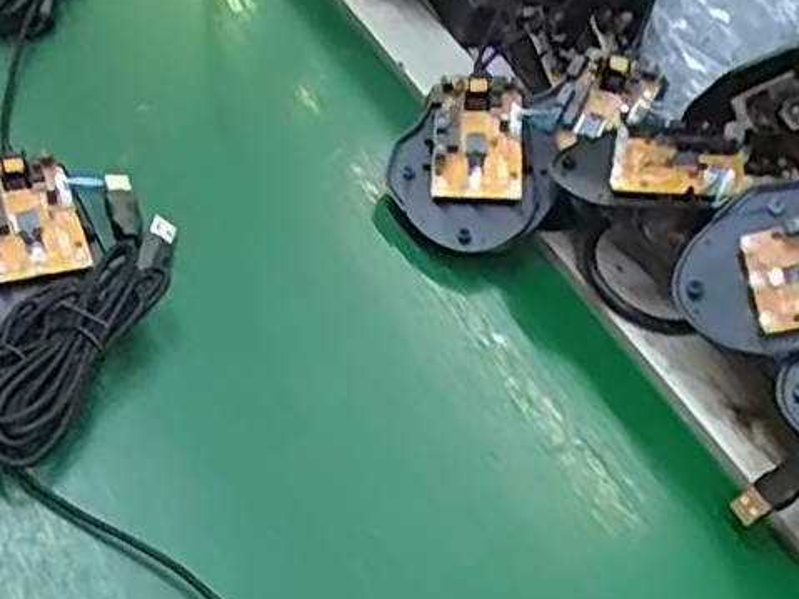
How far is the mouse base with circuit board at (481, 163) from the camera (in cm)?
48.5
